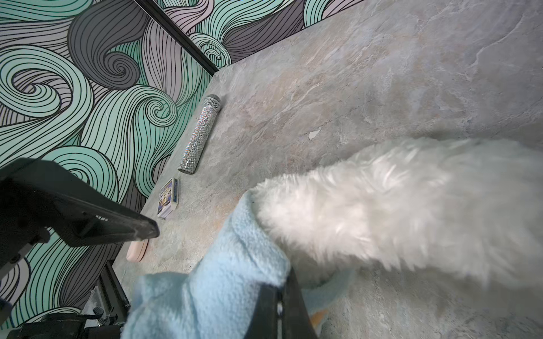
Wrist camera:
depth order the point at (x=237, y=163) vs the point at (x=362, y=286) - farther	point at (x=237, y=163)
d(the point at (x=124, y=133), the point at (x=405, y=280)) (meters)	0.773
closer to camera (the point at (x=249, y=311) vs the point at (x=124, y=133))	point at (x=249, y=311)
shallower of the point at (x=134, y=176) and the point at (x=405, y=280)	point at (x=405, y=280)
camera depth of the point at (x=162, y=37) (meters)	0.671
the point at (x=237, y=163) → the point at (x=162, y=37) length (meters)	0.592
